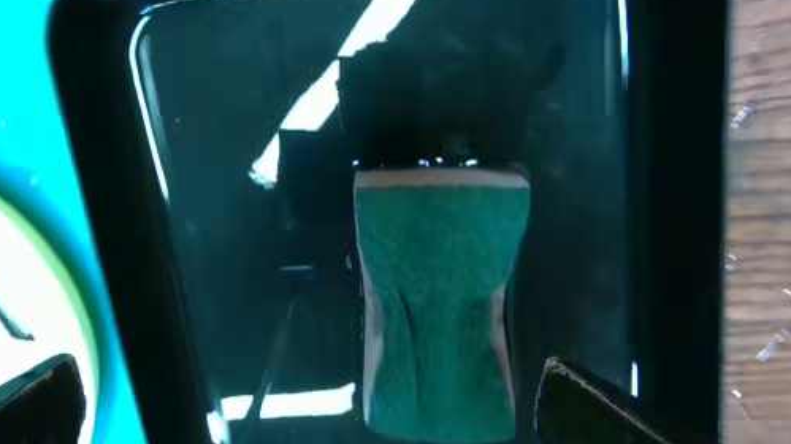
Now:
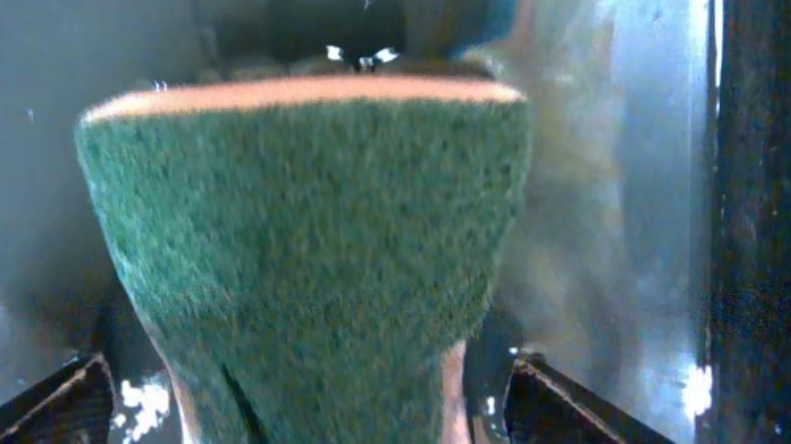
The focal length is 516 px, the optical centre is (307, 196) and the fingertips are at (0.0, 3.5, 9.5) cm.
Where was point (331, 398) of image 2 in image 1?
[445, 303]
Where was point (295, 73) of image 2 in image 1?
[432, 164]
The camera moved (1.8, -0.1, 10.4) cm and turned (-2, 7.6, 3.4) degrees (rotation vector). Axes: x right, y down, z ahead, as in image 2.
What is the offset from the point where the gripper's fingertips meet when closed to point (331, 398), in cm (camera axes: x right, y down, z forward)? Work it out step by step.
Same point in image 1: (445, 303)
Lens distortion: small
Corrected for the turn = (445, 303) rotated by (2, -7.6, -3.4) degrees = (378, 276)
Parallax in y = 276 - 398 = -122 px
Pixels from centre = 276 - 196 = 80 px
Depth = (focal length * move down - pixels from centre * move ahead) / parallax = (516 * (-0.1) - 80 * 10.4) / (-122) = (-51.6 - 832) / (-122) = -883.6 / (-122) = 7.2 cm
Right of the camera = (x - centre x) * depth / focal length = (331 - 307) * 7.2 / 516 = 0.3 cm
Down from the camera = (y - centre y) * depth / focal length = (398 - 196) * 7.2 / 516 = 2.8 cm
From the fingertips = (right, down, depth) - fingertips = (0.3, 2.8, 7.2) - (0.0, 3.5, 9.5) = (0.3, -0.7, -2.3) cm
Between the fingers? maybe
